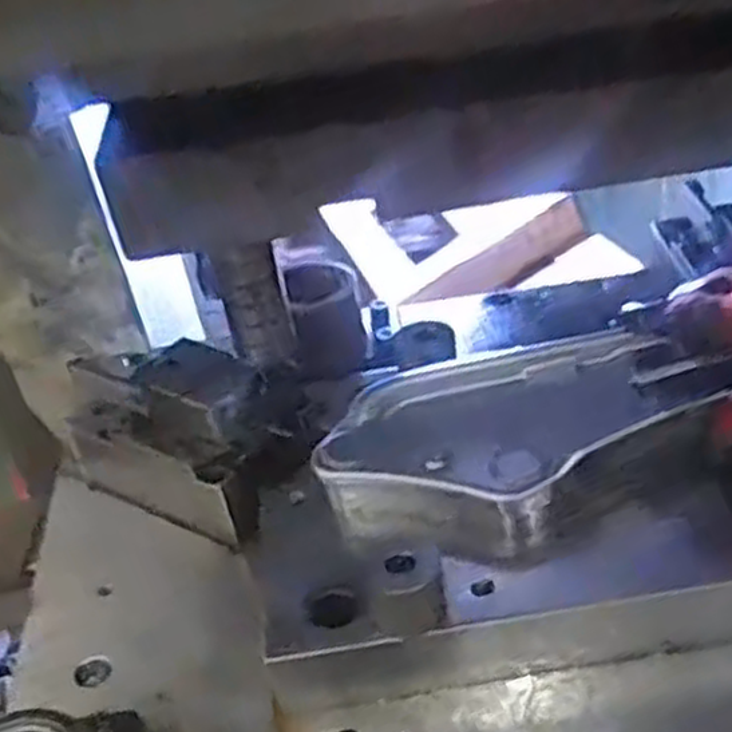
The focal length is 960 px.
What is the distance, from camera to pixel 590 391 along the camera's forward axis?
57.4cm

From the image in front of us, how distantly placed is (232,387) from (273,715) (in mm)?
211

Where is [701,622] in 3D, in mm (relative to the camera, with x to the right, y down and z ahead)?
(179, 136, 488)

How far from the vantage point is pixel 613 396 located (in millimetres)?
570

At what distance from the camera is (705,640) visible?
48.7 cm

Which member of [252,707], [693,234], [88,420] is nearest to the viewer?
[252,707]

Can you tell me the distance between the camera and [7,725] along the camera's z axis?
1.370 ft

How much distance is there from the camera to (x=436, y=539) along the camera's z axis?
0.520m

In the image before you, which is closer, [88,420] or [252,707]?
[252,707]

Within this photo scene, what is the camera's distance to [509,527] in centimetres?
52.2

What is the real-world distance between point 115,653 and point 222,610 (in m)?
0.067

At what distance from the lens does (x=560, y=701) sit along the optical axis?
1.597ft

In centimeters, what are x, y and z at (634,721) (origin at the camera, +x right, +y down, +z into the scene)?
(14.3, 18.9, 48.1)

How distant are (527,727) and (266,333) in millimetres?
254

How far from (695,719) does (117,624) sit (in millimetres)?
341

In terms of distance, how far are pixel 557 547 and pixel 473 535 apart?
0.061 m

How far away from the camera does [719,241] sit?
721 millimetres

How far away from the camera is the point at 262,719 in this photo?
0.500 metres

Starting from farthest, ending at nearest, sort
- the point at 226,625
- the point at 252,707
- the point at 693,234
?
the point at 693,234 > the point at 226,625 > the point at 252,707

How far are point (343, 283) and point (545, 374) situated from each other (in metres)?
0.199

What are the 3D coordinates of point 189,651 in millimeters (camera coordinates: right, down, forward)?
(-104, 167, 551)
